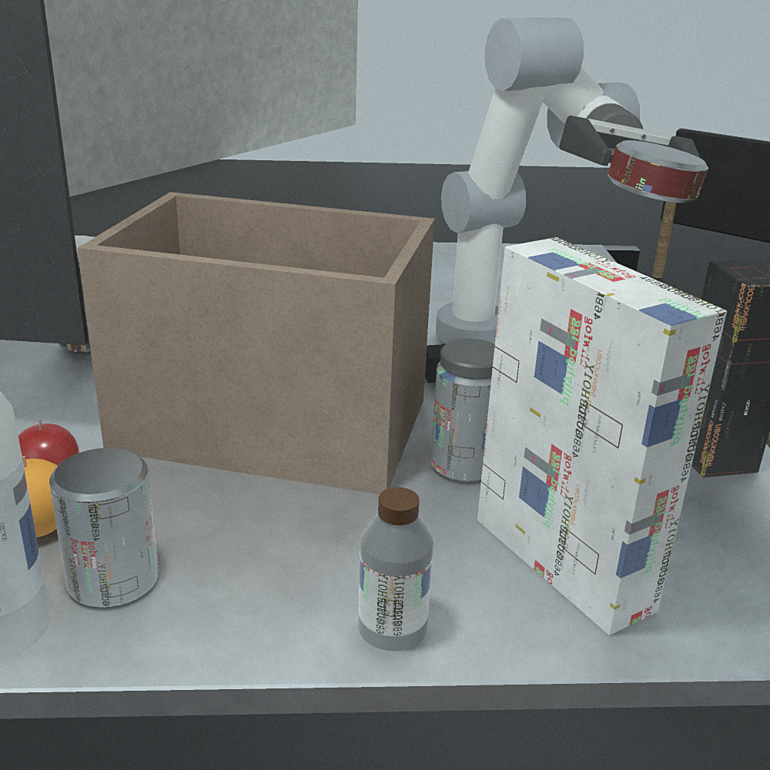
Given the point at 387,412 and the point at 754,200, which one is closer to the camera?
the point at 387,412

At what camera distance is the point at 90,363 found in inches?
43.38

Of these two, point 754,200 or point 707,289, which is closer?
point 707,289

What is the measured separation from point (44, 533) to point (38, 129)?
35.3 centimetres

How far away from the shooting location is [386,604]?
66.7 cm

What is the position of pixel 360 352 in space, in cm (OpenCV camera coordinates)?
(-2.2, -3.0, 80.8)

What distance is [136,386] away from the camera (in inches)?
34.65

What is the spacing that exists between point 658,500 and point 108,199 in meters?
4.247

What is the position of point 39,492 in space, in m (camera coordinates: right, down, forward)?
(-0.295, 0.092, 0.764)

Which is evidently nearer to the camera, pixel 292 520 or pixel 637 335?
pixel 637 335

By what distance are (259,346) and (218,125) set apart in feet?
15.342

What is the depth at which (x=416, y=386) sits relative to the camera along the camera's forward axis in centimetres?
97.4

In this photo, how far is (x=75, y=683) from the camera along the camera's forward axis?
649mm

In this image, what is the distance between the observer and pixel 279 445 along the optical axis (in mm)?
874

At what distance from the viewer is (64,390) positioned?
3.407 feet

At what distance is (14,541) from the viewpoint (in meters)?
0.637

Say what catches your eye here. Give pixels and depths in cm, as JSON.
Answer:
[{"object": "jar", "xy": [462, 409], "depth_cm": 85.4}, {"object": "bottle", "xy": [395, 574], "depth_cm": 65.3}]

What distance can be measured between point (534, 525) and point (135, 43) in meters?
4.438
